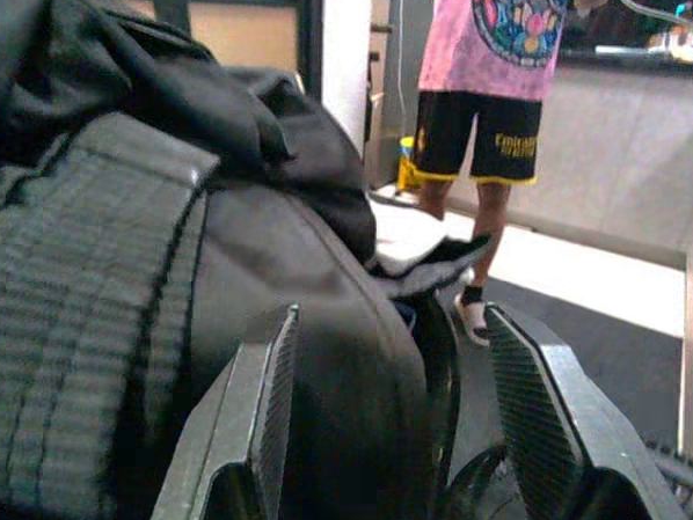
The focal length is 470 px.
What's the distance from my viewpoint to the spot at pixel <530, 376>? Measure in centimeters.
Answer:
~8.8 centimeters
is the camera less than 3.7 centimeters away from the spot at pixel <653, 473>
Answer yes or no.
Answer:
No
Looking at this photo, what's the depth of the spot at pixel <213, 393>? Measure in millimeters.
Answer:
~79 millimeters
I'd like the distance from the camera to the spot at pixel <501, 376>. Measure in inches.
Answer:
~4.1 inches
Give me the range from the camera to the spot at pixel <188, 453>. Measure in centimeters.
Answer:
~6.9 centimeters
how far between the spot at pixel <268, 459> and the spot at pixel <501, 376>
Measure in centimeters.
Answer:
~5.6 centimeters
